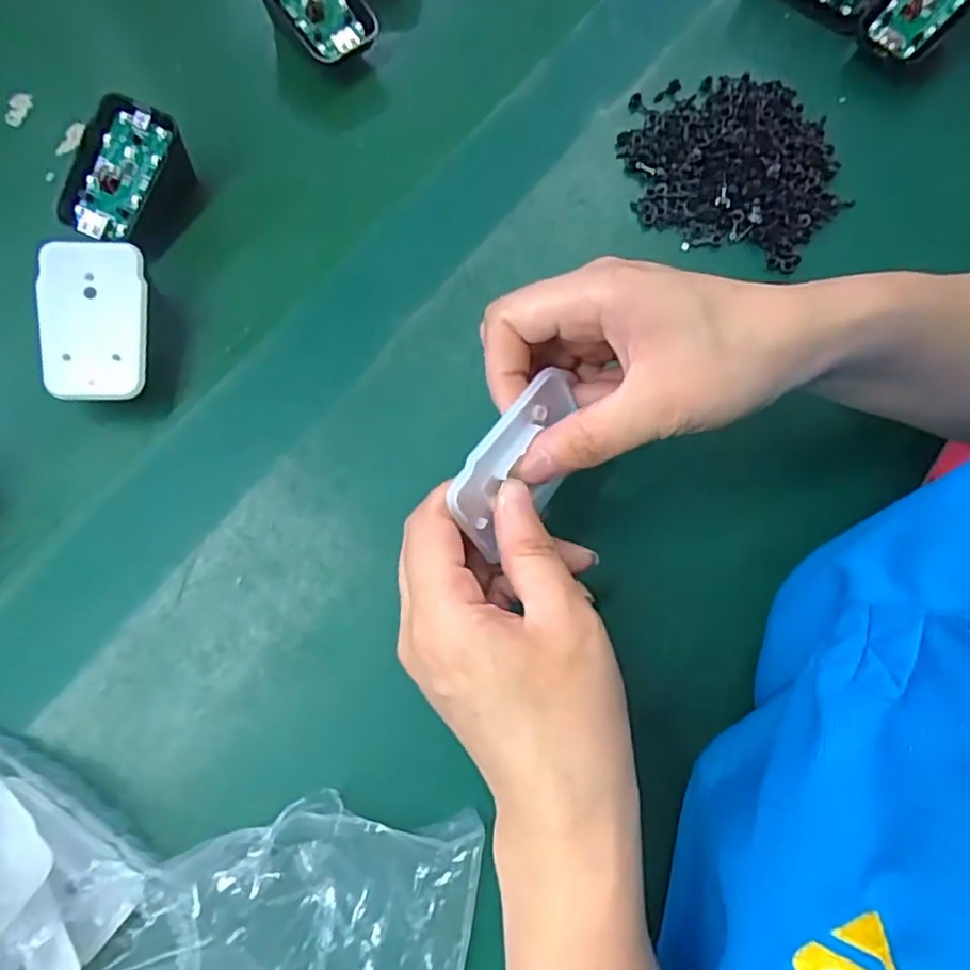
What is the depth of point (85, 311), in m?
0.297
